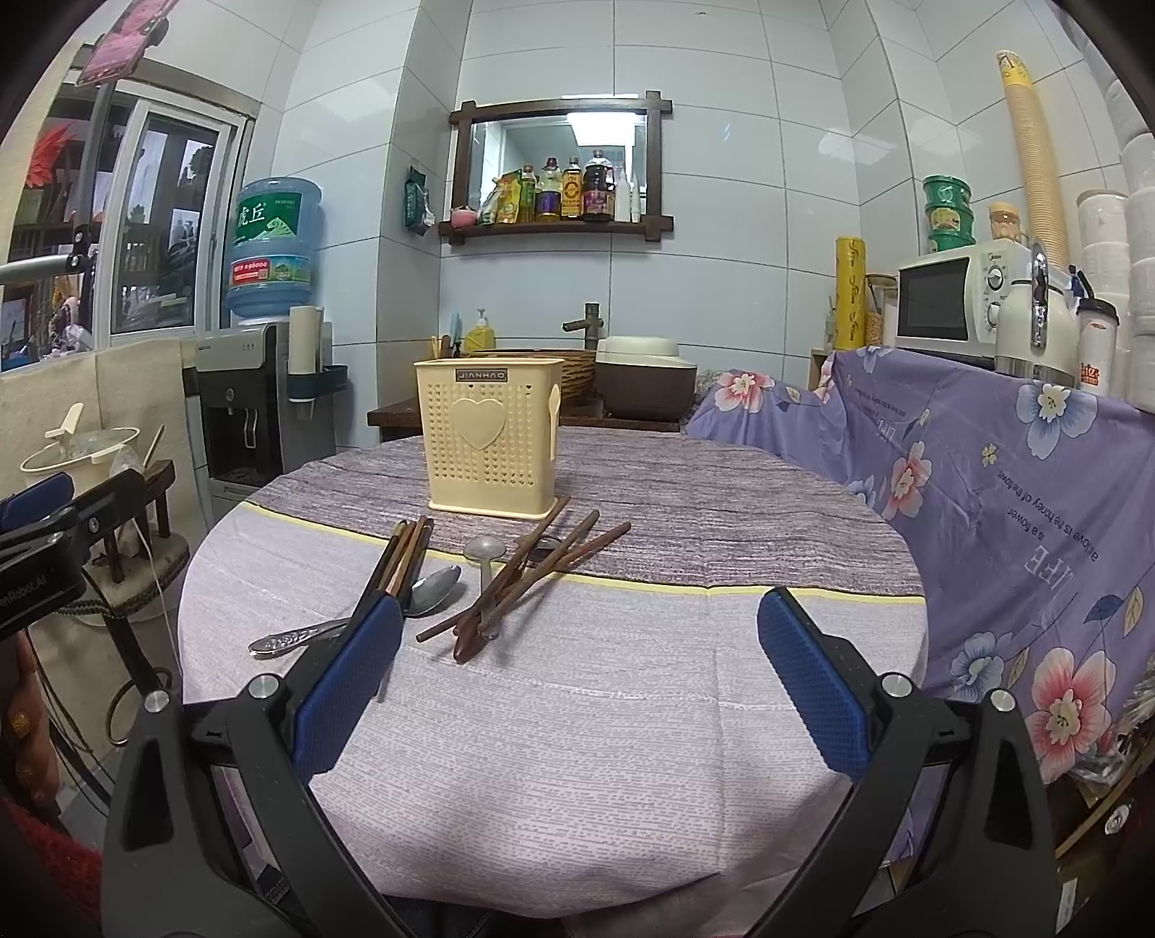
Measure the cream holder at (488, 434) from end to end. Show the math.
Real size ≈ 15.8 cm
Edges: (486, 514), (488, 356)
Apparent size = √((488 - 486)² + (514 - 356)²) = 158 px
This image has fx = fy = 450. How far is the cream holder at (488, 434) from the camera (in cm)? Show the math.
Distance from the camera = focal length · real size / apparent size = 450 · 15.8 / 158 = 45.0 cm
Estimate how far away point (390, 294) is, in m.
1.116
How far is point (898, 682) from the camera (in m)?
0.061
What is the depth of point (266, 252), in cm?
81.9
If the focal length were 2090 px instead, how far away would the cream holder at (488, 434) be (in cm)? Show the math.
Distance from the camera = focal length · real size / apparent size = 2090 · 15.8 / 158 = 209.0 cm
